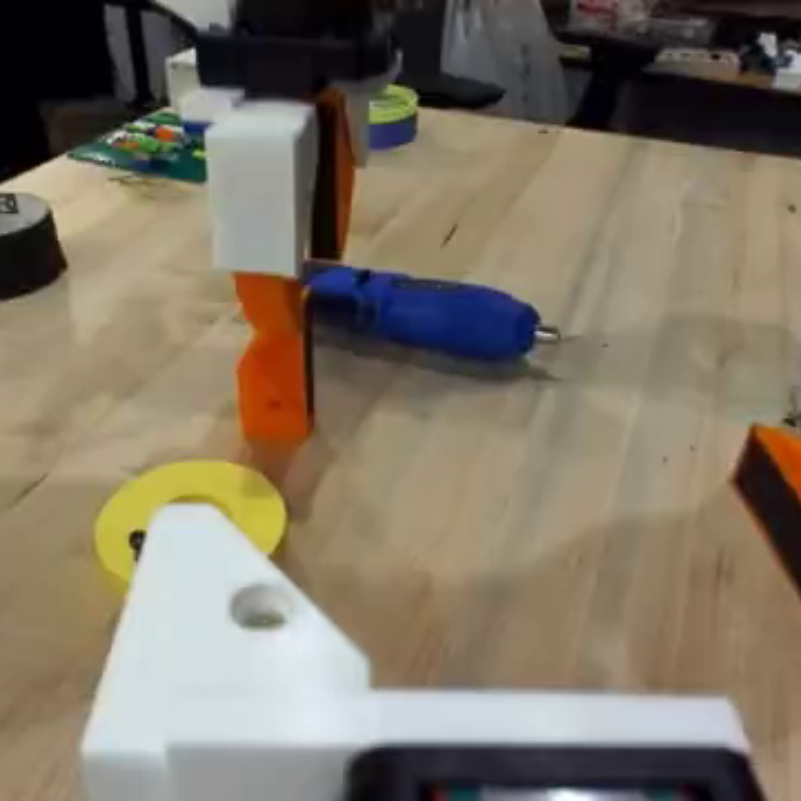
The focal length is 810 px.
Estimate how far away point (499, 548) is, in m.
0.40
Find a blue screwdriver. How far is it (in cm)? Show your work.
Pixel: (466, 321)
Opposite edges: (426, 348), (437, 282)
Span in the image = √((437 − 426)² + (348 − 282)²) = 67 px
True span ≈ 4.3 cm
Distance from the camera = focal length × true span / span in the image = 810 × 4.3 / 67 = 52.0 cm
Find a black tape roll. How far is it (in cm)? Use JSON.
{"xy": [1, 256], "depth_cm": 57.8}
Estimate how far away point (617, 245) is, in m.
0.68
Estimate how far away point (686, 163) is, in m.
0.84
